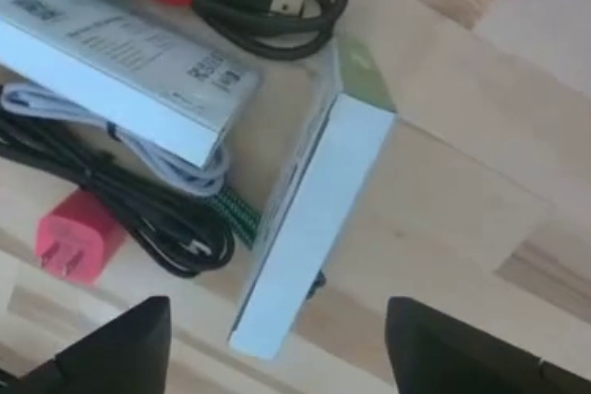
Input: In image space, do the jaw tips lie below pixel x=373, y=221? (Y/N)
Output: Y
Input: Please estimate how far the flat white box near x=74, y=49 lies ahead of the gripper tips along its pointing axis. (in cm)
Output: 8 cm
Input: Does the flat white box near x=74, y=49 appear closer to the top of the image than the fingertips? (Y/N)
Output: Y
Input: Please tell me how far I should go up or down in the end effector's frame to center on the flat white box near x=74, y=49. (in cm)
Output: Up by 5 cm
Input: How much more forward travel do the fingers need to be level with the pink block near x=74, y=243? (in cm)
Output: 13 cm
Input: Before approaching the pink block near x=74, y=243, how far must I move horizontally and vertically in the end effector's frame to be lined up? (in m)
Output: Left by 0.09 m / down by 0.04 m
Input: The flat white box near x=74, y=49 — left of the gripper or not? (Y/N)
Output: Y
